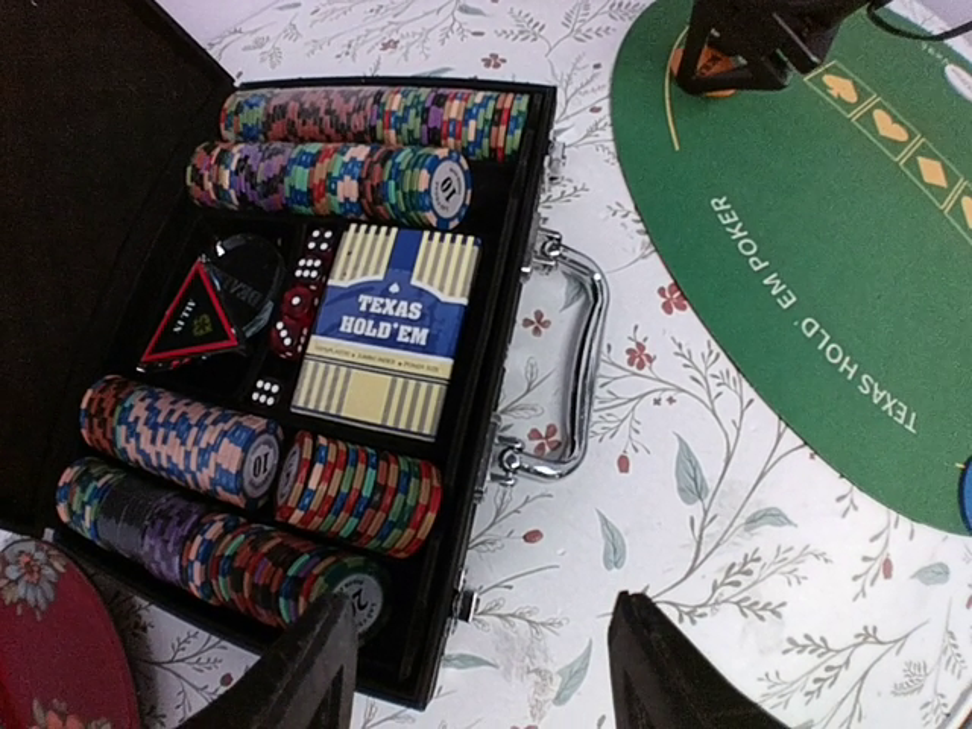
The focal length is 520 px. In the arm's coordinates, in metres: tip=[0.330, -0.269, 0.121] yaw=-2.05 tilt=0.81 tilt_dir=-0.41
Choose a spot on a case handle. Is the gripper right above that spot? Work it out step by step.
Case handle: pixel (514, 462)
Going straight down, the gripper lands at: (504, 581)
Error right in the picture: about 0.005 m
Error up in the picture: about 0.047 m
Picture right, in the arm's axes = (cos(yaw), sin(yaw)) = (cos(-2.05), sin(-2.05)) = (-0.461, -0.887)
Picture up, in the arm's axes = (-sin(yaw), cos(yaw)) = (0.887, -0.461)
Move = error right * picture right + error up * picture up = 0.005 * (-0.461, -0.887) + 0.047 * (0.887, -0.461) = (0.039, -0.026) m
New position = tip + move = (0.330, -0.269) + (0.039, -0.026) = (0.369, -0.295) m
Length of the move = sqrt(0.039^2 + (-0.026)^2) = 0.047 m
Lined up (within 0.02 m)? 0.047 >= 0.02, so no
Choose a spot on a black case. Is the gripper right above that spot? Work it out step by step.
Black case: pixel (116, 94)
Going straight down, the gripper lands at: (504, 581)
Error right in the picture: about -0.208 m
Error up in the picture: about 0.230 m
Picture right, in the arm's axes = (cos(yaw), sin(yaw)) = (cos(-2.05), sin(-2.05)) = (-0.461, -0.887)
Picture up, in the arm's axes = (-sin(yaw), cos(yaw)) = (0.887, -0.461)
Move = error right * picture right + error up * picture up = -0.208 * (-0.461, -0.887) + 0.230 * (0.887, -0.461) = (0.300, 0.078) m
New position = tip + move = (0.330, -0.269) + (0.300, 0.078) = (0.630, -0.191) m
Length of the move = sqrt(0.300^2 + 0.078^2) = 0.310 m
Lined up (within 0.02 m)? 0.310 >= 0.02, so no
